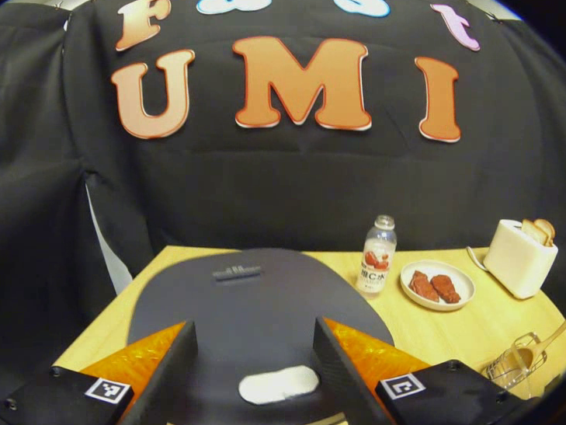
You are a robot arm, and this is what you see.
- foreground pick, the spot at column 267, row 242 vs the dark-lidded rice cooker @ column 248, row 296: dark-lidded rice cooker @ column 248, row 296
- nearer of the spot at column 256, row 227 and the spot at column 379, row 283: spot at column 379, row 283
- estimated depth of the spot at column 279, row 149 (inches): 25.5
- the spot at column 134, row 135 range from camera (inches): 26.0
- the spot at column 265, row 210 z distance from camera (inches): 28.4
